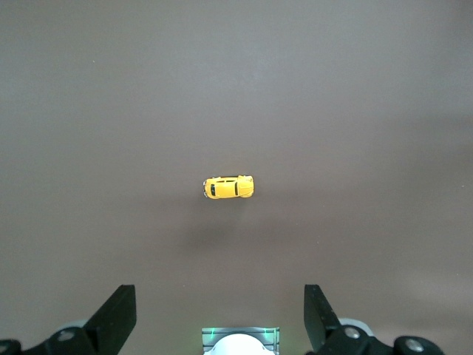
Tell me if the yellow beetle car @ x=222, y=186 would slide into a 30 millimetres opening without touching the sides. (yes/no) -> No
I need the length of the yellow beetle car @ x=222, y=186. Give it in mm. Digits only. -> 107
